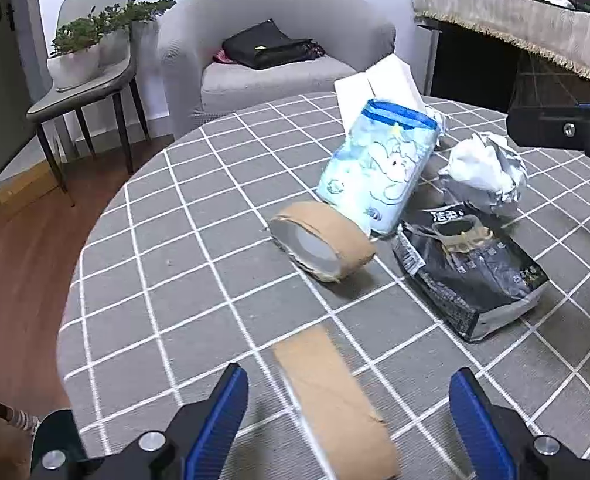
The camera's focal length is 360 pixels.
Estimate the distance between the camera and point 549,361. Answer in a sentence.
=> It's 13.4 cm away.
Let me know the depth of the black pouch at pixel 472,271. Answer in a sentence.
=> That's 15.4 cm.
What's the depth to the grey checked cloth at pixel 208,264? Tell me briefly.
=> Estimated at 19.9 cm.
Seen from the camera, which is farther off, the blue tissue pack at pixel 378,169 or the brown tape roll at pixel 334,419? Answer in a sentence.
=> That's the blue tissue pack.
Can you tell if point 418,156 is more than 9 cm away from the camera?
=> Yes
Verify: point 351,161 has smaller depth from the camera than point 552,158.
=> Yes
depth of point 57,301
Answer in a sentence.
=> The depth is 88.7 cm.
